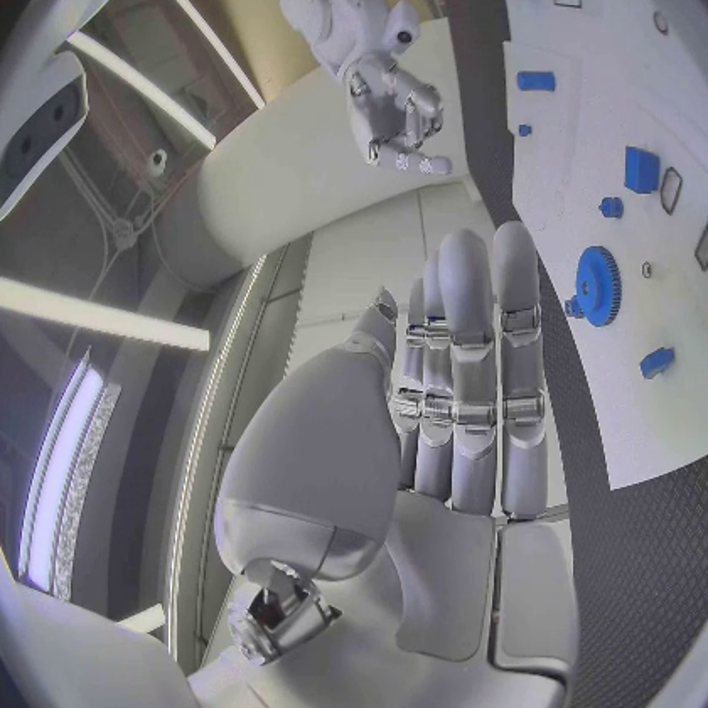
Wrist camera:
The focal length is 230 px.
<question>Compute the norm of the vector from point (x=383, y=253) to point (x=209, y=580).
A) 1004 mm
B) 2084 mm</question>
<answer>B)</answer>
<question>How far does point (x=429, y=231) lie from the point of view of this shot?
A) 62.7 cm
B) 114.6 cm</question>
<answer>B)</answer>
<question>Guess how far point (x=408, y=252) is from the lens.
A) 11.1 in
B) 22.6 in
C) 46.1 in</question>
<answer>C)</answer>
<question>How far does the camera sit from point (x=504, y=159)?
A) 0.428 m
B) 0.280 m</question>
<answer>B)</answer>
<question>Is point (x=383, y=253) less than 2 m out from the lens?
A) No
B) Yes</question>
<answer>B)</answer>
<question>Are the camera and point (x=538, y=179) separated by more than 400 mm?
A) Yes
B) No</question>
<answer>B)</answer>
